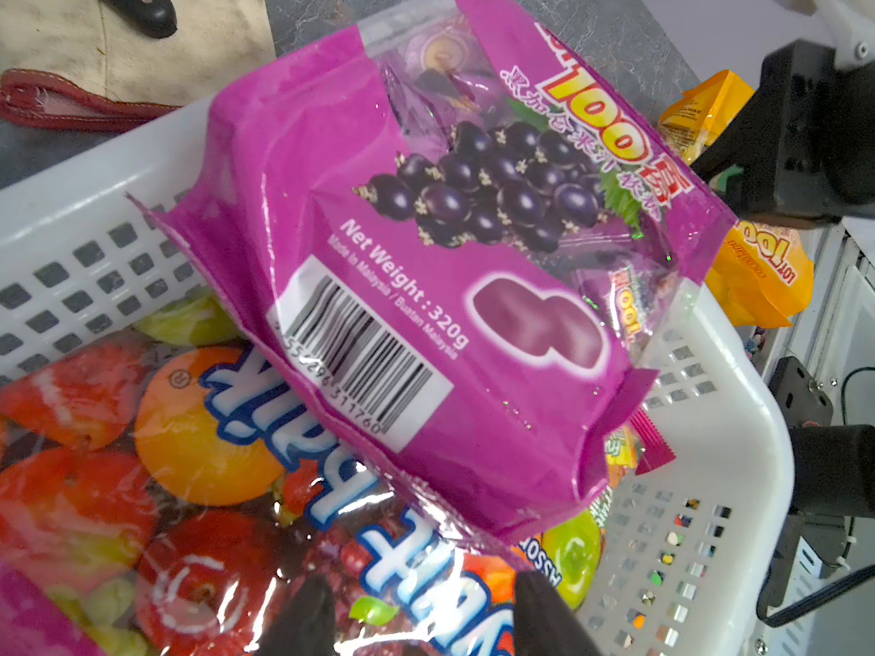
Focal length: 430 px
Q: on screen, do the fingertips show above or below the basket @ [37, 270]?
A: below
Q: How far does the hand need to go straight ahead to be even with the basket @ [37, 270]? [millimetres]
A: 52 mm
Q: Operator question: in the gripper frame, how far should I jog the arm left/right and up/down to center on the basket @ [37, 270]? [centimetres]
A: left by 10.5 cm, then up by 5.4 cm
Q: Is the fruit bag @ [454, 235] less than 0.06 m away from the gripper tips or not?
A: no
